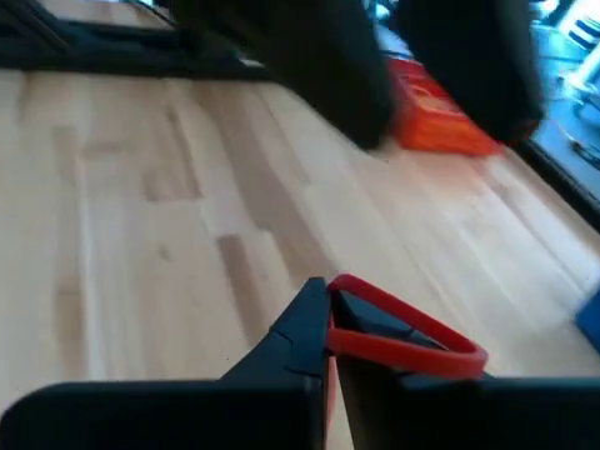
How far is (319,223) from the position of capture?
0.335m

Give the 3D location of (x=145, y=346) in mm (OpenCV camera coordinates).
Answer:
(-88, 69, 229)

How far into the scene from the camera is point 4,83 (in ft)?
1.153

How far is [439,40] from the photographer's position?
0.092 metres

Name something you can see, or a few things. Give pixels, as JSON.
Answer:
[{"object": "red-orange rubber band", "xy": [404, 336]}]

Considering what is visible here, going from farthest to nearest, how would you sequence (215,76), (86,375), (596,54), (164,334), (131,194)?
(596,54), (215,76), (131,194), (164,334), (86,375)

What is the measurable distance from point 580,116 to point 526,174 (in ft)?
10.708

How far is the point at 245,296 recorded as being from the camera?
0.269 meters

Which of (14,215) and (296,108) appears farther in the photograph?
(296,108)

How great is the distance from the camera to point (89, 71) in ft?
1.287

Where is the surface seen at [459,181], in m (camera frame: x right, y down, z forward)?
(0.171, -0.046, 0.436)

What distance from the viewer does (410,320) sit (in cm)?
7.6

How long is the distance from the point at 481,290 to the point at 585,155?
2909mm

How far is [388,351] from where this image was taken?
0.212 feet

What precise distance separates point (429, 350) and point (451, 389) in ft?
0.075

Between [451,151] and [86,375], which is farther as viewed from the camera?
[451,151]

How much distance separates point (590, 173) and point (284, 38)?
2994 mm

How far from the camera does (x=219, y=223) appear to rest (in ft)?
1.006
